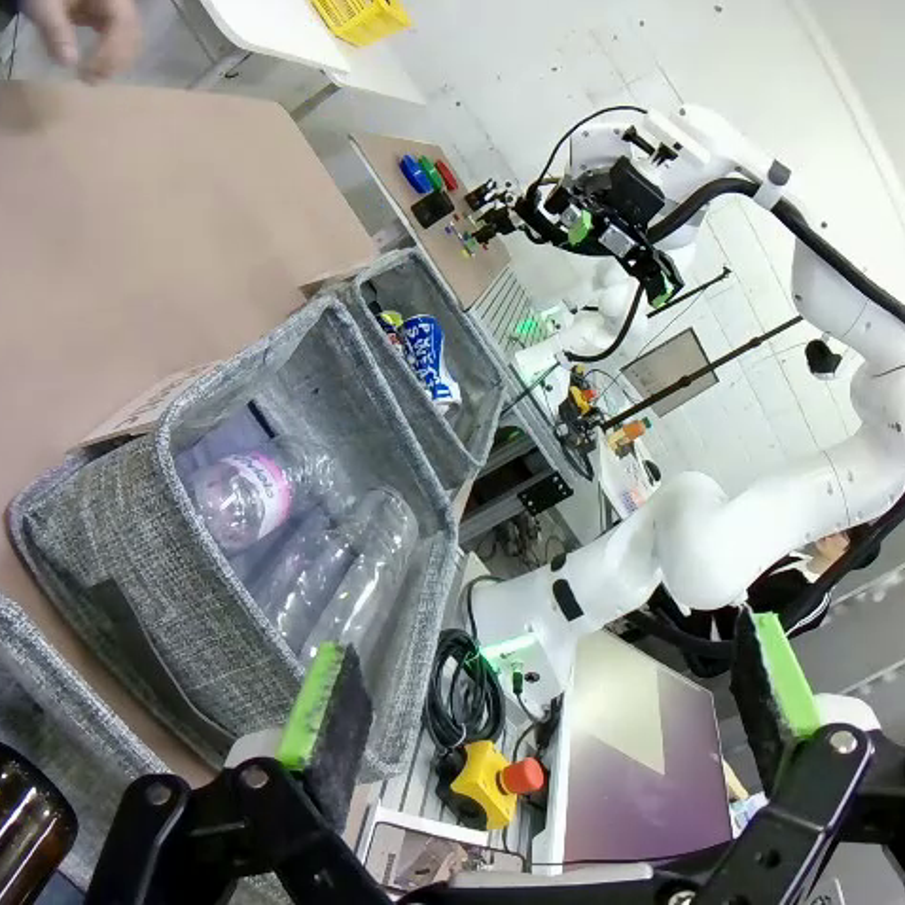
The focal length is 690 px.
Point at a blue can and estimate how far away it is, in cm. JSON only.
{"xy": [423, 328], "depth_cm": 78.5}
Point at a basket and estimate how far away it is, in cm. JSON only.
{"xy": [358, 25], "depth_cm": 160.2}
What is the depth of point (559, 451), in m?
1.99
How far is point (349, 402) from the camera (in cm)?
53.0
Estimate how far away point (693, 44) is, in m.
2.72
